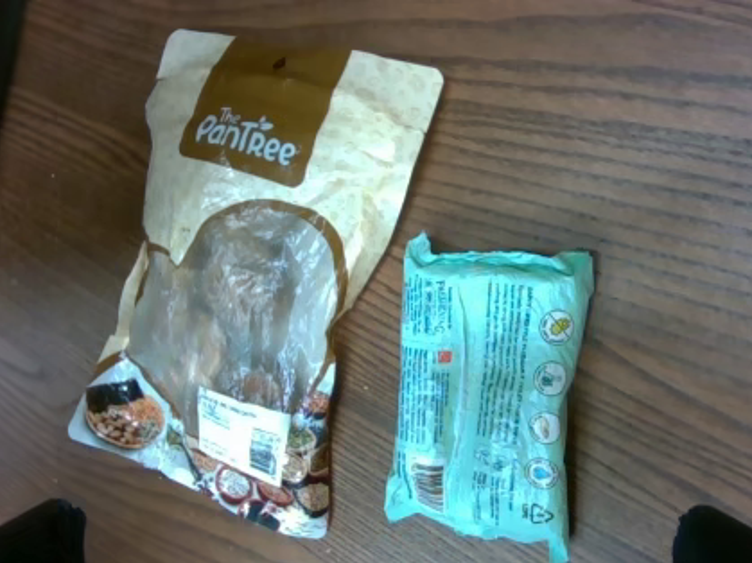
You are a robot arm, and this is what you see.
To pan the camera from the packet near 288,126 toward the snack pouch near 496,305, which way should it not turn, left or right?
left

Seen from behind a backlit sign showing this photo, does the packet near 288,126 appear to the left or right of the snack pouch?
right

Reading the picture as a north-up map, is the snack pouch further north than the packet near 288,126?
no

